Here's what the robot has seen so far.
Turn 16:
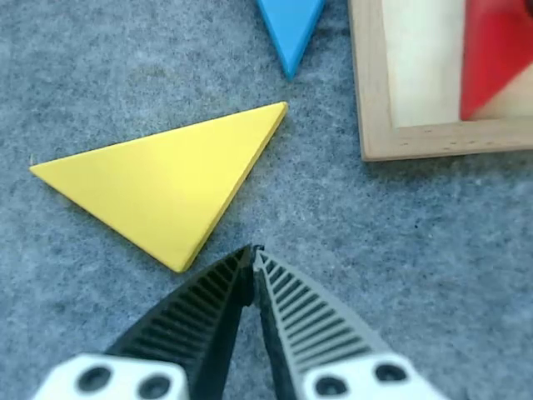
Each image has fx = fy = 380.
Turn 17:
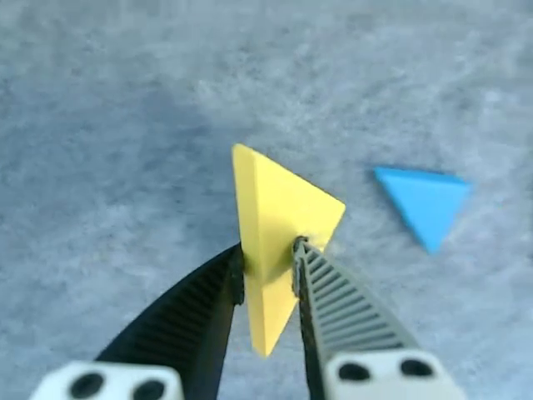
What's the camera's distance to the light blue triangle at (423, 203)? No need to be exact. 5 inches
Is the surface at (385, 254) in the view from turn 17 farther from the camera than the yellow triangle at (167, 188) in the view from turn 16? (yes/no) yes
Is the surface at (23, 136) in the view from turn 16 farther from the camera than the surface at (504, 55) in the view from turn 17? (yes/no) yes
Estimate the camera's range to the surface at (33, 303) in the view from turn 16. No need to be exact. 5 inches
